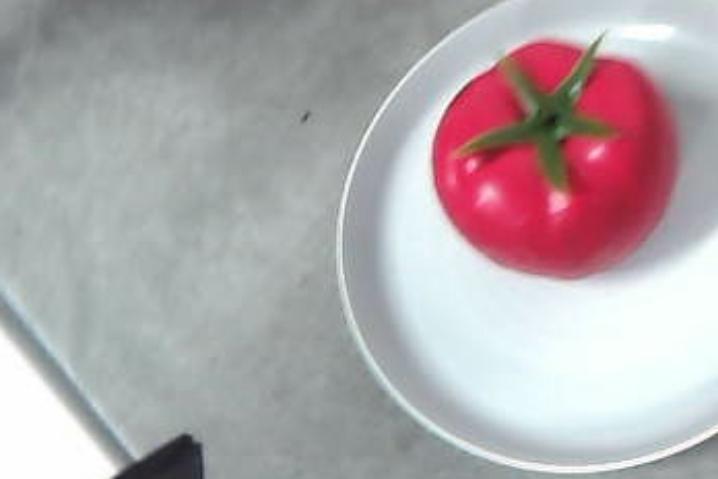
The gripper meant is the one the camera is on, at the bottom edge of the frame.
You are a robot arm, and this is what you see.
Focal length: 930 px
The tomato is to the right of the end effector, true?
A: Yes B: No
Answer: A
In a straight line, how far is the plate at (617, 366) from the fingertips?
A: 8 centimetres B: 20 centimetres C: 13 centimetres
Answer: B
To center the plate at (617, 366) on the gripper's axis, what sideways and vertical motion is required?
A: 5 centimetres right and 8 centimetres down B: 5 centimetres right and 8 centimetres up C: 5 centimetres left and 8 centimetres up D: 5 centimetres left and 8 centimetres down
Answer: A
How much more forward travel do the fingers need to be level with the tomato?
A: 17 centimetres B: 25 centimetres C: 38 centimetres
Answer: A
